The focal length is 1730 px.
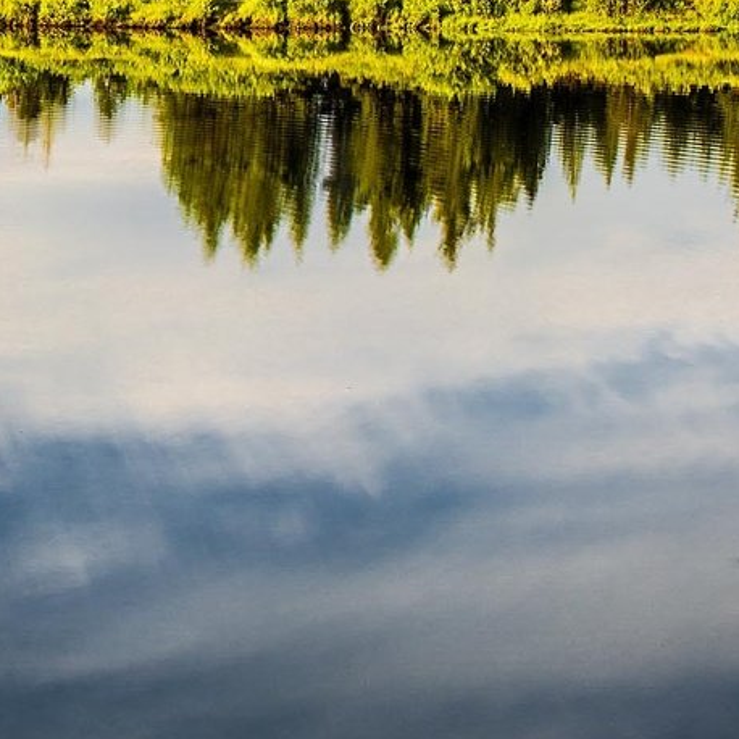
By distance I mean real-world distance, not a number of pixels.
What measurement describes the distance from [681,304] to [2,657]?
28.4 ft

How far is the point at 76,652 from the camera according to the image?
814cm

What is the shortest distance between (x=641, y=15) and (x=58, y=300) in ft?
144

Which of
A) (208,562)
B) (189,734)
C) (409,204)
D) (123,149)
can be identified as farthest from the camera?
(123,149)

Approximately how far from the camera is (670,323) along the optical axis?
47.8ft

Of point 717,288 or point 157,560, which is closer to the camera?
point 157,560

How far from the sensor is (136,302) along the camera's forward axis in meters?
15.2

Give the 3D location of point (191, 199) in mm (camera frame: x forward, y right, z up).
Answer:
(20995, -2143, 2059)

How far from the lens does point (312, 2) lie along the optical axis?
54.3m

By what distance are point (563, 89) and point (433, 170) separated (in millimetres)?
12263

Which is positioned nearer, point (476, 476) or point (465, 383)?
point (476, 476)

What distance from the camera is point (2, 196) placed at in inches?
831

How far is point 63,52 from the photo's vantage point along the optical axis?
143 ft

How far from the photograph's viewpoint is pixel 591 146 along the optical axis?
26.0 m

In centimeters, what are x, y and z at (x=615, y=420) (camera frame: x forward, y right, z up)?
(1174, 167, -35)

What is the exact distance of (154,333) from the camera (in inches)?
554

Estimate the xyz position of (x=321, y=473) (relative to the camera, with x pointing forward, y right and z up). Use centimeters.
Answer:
(1063, -28, -62)

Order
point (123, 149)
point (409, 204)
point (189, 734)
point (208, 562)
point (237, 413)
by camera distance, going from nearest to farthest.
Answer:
point (189, 734) < point (208, 562) < point (237, 413) < point (409, 204) < point (123, 149)

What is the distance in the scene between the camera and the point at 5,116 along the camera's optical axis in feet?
95.8

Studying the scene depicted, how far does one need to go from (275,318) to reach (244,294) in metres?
1.06

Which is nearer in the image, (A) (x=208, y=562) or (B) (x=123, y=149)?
(A) (x=208, y=562)

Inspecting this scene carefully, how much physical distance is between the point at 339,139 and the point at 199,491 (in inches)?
651

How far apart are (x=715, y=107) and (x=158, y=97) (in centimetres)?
1040
